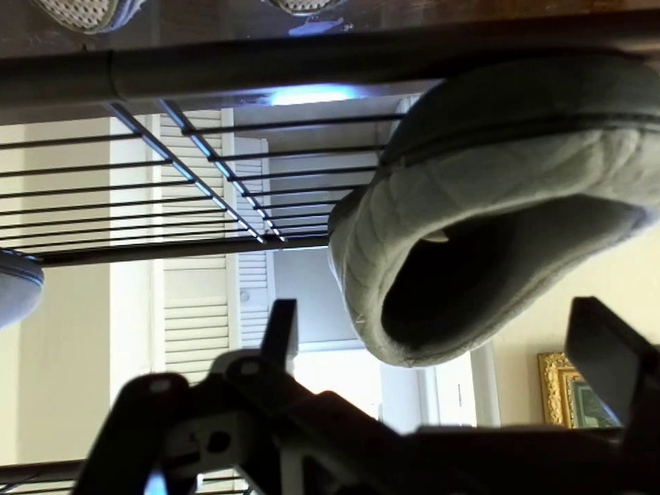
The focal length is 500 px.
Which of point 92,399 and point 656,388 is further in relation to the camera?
point 92,399

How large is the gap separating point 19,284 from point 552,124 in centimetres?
38.2

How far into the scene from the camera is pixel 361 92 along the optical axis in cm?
14.5

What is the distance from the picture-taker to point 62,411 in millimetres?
1154

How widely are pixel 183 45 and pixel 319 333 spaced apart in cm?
263.3

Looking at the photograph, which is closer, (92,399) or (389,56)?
(389,56)

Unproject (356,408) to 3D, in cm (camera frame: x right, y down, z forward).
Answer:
(0.5, 2.9, 9.2)

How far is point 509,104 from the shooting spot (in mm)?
125

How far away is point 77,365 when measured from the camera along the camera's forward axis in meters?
1.170

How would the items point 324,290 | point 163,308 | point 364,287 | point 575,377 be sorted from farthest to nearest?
point 324,290 > point 163,308 > point 575,377 > point 364,287

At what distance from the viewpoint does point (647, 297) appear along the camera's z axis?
1135mm

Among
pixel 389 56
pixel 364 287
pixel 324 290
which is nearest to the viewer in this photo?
pixel 389 56

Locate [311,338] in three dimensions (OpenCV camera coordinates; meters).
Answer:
(-0.101, 0.492, 2.717)

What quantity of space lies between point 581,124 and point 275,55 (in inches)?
3.18

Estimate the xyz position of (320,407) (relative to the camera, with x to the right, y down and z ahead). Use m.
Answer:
(-0.002, 0.029, 0.092)

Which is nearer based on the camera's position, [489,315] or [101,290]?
[489,315]

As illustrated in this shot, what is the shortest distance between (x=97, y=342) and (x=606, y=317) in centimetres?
122.5

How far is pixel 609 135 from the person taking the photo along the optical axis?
0.119 meters

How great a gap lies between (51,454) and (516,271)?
4.112ft

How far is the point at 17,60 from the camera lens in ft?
0.466

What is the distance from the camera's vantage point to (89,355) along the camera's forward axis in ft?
3.848

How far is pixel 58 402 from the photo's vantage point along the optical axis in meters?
1.157

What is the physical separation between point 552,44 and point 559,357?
3.761ft
